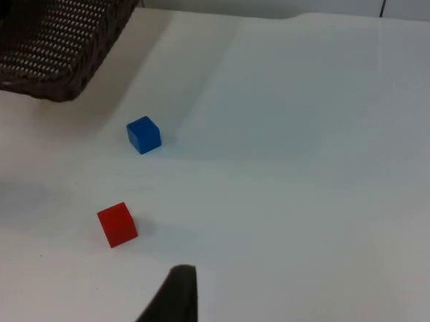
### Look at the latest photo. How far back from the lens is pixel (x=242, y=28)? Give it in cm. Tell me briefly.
The camera sees pixel (x=242, y=28) at a depth of 71.2 centimeters.

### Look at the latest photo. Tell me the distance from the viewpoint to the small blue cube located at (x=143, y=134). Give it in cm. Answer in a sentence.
The estimated depth of the small blue cube located at (x=143, y=134) from the camera is 51.7 centimeters.

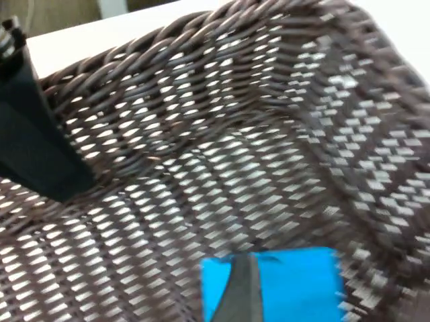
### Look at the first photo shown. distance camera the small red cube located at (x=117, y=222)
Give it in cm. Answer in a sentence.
The scene depth at the small red cube located at (x=117, y=222) is 43.6 centimeters.

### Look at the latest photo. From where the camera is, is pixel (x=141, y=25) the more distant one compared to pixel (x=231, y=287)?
Yep.

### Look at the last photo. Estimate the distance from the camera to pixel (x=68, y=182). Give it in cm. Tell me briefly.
Measured from the camera, pixel (x=68, y=182) is 19.4 centimeters away.

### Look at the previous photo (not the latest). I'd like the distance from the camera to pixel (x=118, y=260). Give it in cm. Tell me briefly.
In camera coordinates, pixel (x=118, y=260) has a depth of 43.8 centimeters.

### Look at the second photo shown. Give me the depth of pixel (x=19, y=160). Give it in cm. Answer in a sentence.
Seen from the camera, pixel (x=19, y=160) lies at a depth of 17.3 centimeters.

